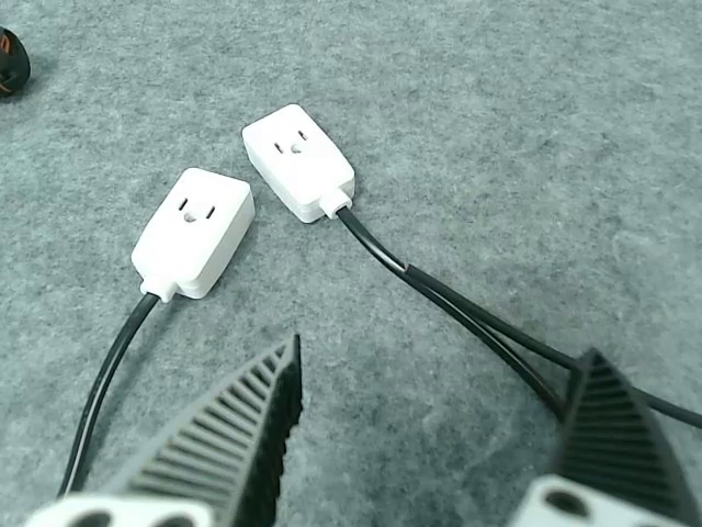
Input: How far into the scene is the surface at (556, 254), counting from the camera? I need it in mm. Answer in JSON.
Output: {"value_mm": 213}
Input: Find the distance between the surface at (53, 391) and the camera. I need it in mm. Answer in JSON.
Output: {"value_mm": 179}
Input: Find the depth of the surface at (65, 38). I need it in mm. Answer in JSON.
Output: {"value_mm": 255}
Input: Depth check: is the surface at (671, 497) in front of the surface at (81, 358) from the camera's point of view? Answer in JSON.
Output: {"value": true}
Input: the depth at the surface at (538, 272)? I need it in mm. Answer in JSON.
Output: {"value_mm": 209}
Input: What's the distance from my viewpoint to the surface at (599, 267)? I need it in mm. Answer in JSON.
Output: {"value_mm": 211}
